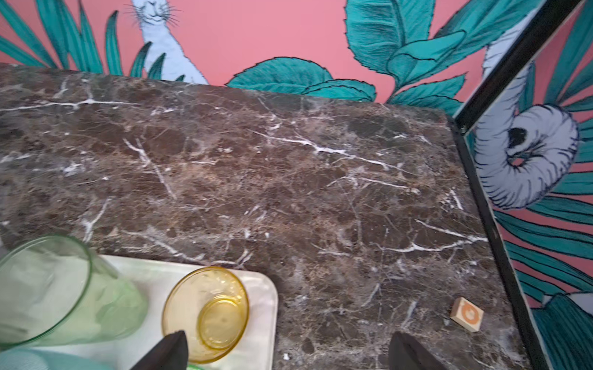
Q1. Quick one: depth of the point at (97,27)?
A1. 19.0 inches

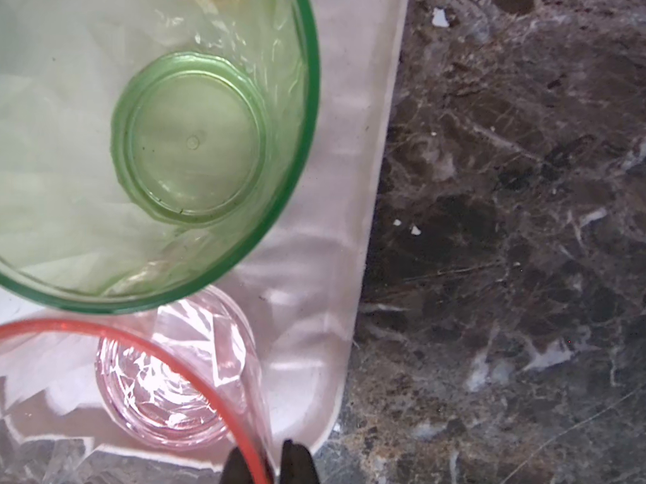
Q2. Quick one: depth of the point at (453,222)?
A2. 7.2 inches

